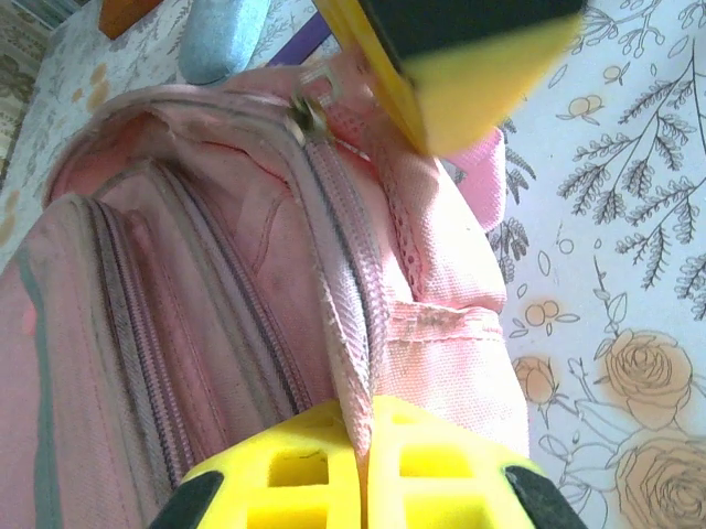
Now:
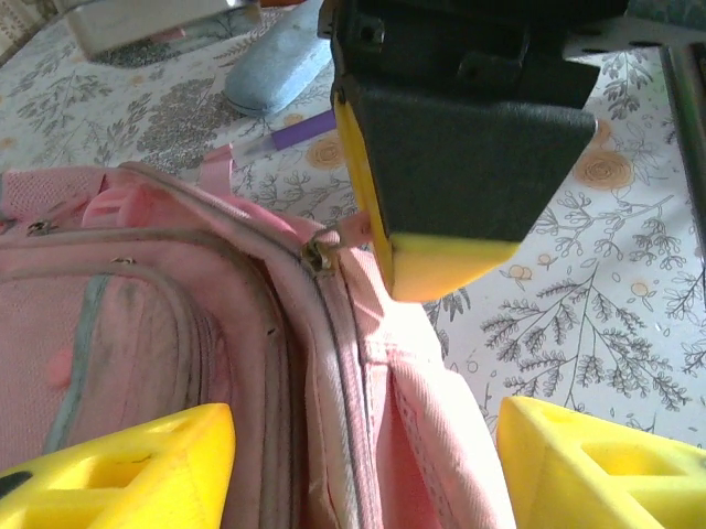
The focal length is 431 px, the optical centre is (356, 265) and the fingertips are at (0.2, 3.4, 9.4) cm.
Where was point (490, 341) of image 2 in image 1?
[577, 205]
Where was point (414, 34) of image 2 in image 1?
out of view
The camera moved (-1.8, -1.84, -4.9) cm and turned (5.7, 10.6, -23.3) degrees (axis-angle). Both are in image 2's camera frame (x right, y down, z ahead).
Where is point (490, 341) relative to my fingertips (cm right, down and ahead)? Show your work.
In image 1: (577, 205)
Lens distortion: small
Without the rotation = (577, 205) rotated by (-5.7, -10.6, 23.3) degrees = (483, 320)
Parallax in y = 320 − 341 = -21 px
Pixels from centre = 320 − 265 = 55 px
Depth = (focal length × move down − pixels from centre × move ahead) ÷ parallax = (431 × (-1.84) − 55 × (-4.9)) ÷ (-21) = (-793.04 − (-269.5)) ÷ (-21) = -523.54 ÷ (-21) = 24.9 cm
Right of the camera = (x − centre x) × depth ÷ focal length = (490 − 356) × 24.9 ÷ 431 = 7.7 cm
Down from the camera = (y − centre y) × depth ÷ focal length = (341 − 265) × 24.9 ÷ 431 = 4.4 cm
From the fingertips = (right, down, depth) − fingertips = (7.7, 4.4, 24.9) − (0.2, 3.4, 9.4) = (7.5, 1.0, 15.5) cm
If I closed now, would that point be between the fingertips? no
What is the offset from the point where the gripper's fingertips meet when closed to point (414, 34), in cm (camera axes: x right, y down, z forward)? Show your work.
In image 1: out of view, so can't triangulate
Estimated depth ≈ 9.2 cm
Right of the camera = (x − centre x) × depth ÷ focal length = (414 − 356) × 9.2 ÷ 431 = 1.2 cm
Down from the camera = (y − centre y) × depth ÷ focal length = (34 − 265) × 9.2 ÷ 431 = -4.9 cm
From the fingertips = (right, down, depth) − fingertips = (1.2, -4.9, 9.2) − (0.2, 3.4, 9.4) = (1.0, -8.3, -0.2) cm
If I closed now, would that point be between the fingertips? no
